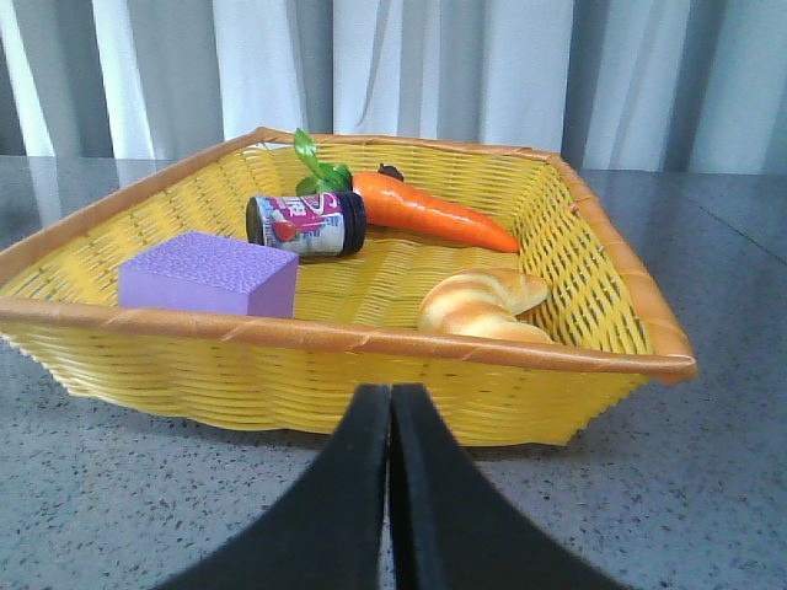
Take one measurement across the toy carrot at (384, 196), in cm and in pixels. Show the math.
Physical span ≈ 18.1 cm
Opposite edges: (306, 165), (517, 250)
Span in pixels = sqrt((517 - 306)^2 + (250 - 165)^2) = 227 px
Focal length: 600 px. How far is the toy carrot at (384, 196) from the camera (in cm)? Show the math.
Depth = focal length * physical span / span in pixels = 600 * 18.1 / 227 = 47.8 cm
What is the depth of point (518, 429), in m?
0.264
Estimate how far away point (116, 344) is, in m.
0.238
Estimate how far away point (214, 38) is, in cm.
71.5
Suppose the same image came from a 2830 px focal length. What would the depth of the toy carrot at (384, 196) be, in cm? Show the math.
Depth = focal length * physical span / span in pixels = 2830 * 18.1 / 227 = 225.7 cm
